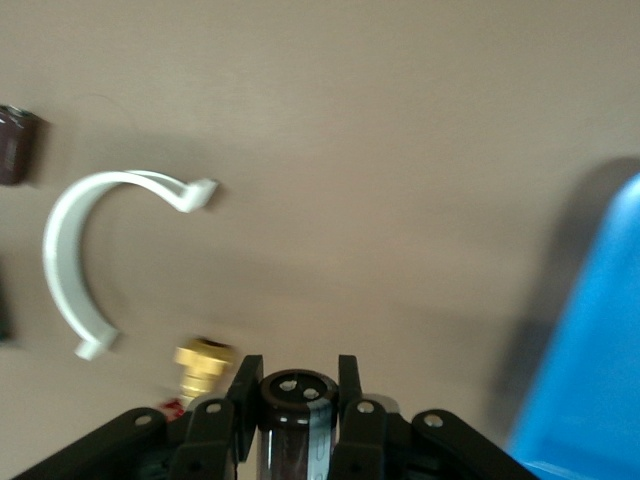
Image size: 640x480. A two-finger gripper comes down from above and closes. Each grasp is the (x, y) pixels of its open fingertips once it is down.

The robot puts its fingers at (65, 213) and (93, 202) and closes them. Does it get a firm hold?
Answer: No

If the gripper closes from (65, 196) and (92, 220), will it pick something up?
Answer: Yes

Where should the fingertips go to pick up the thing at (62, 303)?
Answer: [[53, 197], [101, 228]]

